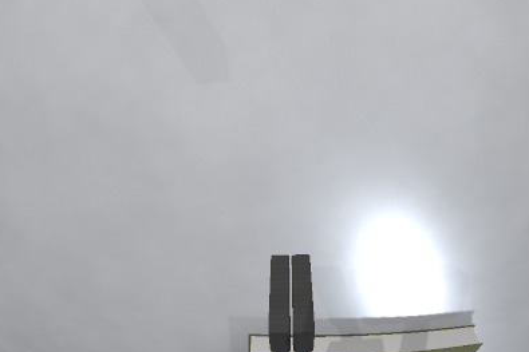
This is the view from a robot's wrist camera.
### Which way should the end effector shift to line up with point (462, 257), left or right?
right

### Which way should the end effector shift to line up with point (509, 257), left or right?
right

